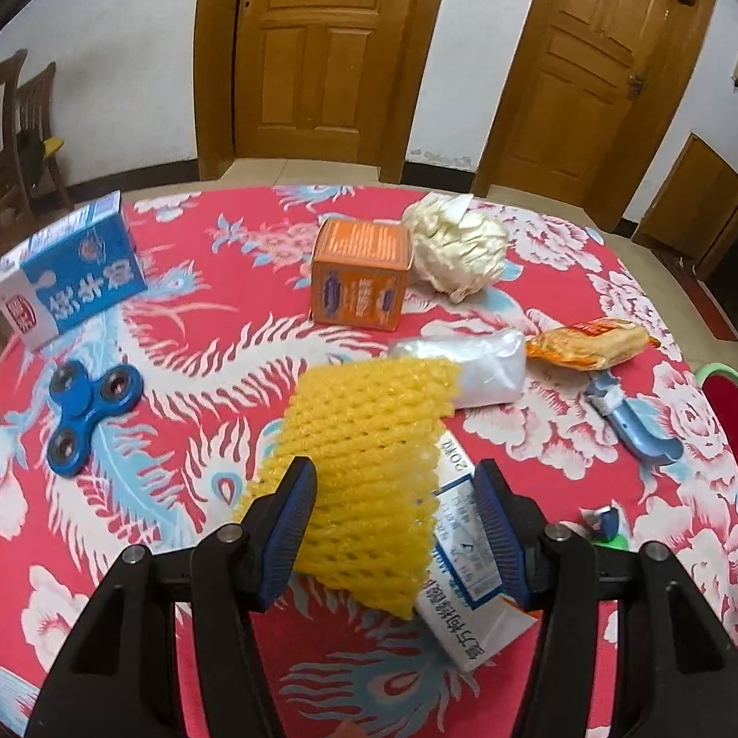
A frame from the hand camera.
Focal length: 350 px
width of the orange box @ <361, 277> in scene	48 millimetres
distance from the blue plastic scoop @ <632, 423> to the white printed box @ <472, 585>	140 millimetres
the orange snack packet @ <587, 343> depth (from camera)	175 millimetres
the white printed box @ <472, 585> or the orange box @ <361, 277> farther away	the orange box
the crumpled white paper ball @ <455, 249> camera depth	188 millimetres
